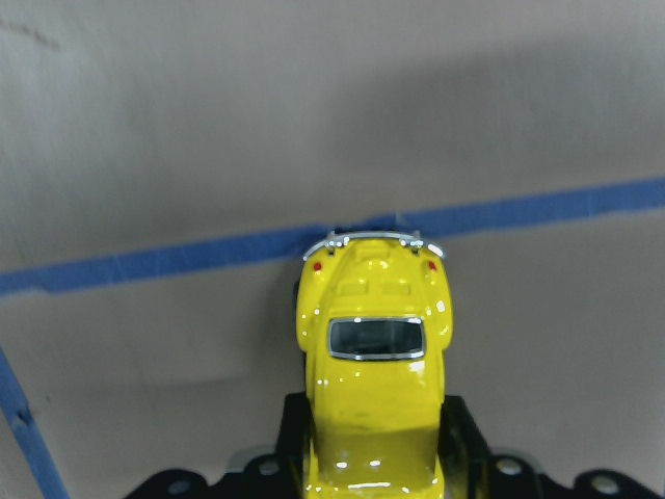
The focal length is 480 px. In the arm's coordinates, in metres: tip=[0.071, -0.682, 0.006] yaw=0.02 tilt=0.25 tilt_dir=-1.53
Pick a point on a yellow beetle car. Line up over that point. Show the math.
Yellow beetle car: at (375, 307)
Where the gripper would land: (372, 423)
Offset right in the image ≈ -0.001 m
Offset up in the image ≈ 0.048 m
Image right, in the arm's axes = (cos(yaw), sin(yaw)) = (cos(0.02), sin(0.02)) = (1.000, 0.020)
Image up, in the arm's axes = (-sin(yaw), cos(yaw)) = (-0.020, 1.000)
Move = offset right × image right + offset up × image up = -0.001 × (1.000, 0.020) + 0.048 × (-0.020, 1.000) = (-0.002, 0.048) m
New position = tip + move = (0.071, -0.682) + (-0.002, 0.048) = (0.069, -0.634) m
Distance to move = √((-0.002)² + 0.048²) = 0.048 m
Lined up already (within 0.02 m)? 0.048 ≥ 0.02, so no
